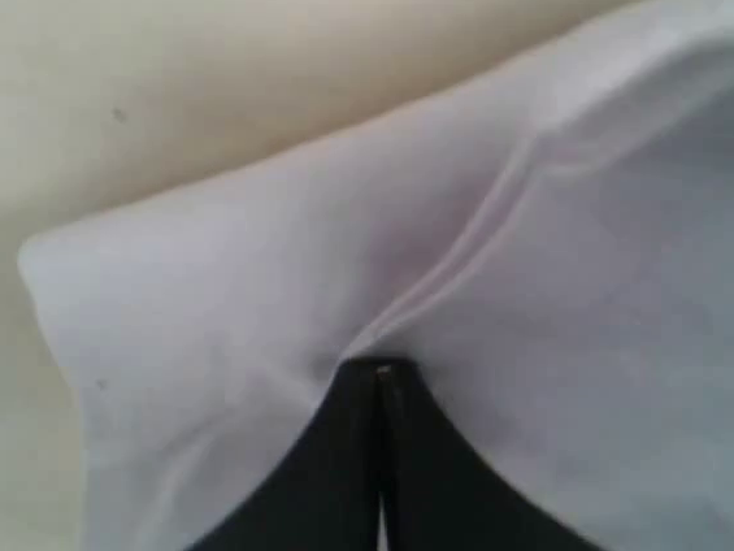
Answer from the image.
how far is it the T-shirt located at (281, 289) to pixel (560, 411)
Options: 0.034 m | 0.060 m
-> 0.060 m
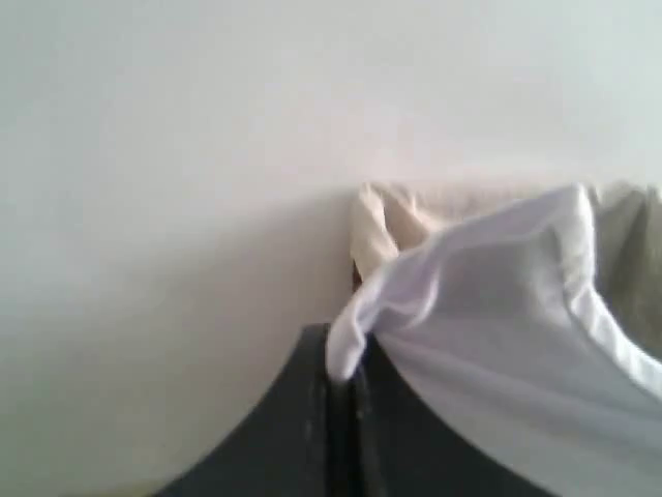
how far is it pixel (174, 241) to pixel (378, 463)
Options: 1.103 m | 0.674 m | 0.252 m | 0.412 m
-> 0.412 m
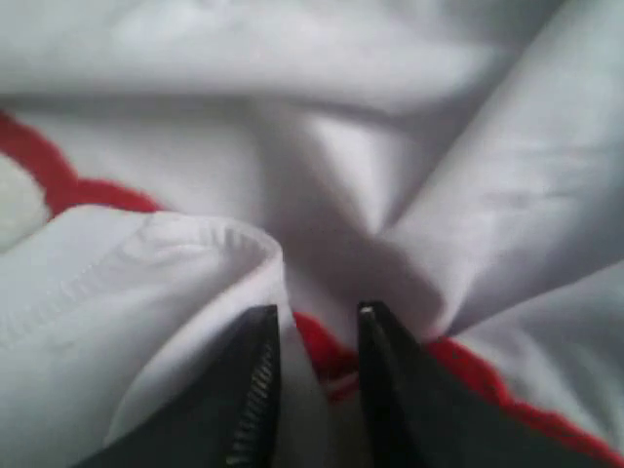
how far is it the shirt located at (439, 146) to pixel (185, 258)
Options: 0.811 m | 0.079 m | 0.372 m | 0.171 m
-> 0.079 m
